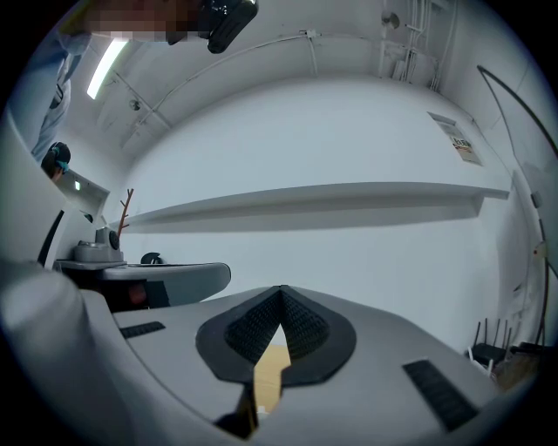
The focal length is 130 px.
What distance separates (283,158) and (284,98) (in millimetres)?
760

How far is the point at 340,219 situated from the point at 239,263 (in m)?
0.597

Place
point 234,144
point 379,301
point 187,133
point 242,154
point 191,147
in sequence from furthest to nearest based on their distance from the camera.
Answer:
1. point 187,133
2. point 191,147
3. point 234,144
4. point 242,154
5. point 379,301

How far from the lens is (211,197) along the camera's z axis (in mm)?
696

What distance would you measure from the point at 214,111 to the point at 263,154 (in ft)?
3.953

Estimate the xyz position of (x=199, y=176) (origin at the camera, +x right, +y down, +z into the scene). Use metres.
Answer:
(-0.557, -0.307, 0.798)

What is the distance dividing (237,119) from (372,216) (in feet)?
4.063

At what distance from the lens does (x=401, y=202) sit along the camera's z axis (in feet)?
1.931

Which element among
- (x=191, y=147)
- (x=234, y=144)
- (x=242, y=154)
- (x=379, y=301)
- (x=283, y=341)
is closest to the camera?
(x=379, y=301)

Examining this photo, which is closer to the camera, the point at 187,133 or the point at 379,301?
the point at 379,301

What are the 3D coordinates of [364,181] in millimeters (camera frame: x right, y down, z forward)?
(375, -175, 513)

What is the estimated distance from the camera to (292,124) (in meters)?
0.743

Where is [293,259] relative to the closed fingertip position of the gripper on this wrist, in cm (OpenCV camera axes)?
(7.3, 13.9, 53.7)

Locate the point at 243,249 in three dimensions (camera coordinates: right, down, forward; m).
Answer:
(-0.207, 0.162, 0.723)

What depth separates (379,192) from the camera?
585mm

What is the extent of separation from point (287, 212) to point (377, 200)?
1.671 feet

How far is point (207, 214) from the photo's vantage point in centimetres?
86.9

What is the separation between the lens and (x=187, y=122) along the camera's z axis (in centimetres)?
132.8

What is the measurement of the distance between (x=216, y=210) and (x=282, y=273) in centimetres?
60.4

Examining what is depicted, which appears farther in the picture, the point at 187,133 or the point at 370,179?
the point at 187,133

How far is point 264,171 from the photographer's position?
660 millimetres

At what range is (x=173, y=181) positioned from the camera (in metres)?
0.887

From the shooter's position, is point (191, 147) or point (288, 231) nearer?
point (288, 231)

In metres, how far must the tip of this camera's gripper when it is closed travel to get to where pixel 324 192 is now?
0.588

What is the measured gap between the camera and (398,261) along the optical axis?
1.670 ft

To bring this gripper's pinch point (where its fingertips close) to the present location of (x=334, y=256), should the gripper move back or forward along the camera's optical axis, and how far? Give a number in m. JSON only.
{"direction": "forward", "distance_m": 0.495}

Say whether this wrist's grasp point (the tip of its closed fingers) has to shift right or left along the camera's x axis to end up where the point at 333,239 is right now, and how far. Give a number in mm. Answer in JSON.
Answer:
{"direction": "right", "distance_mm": 273}
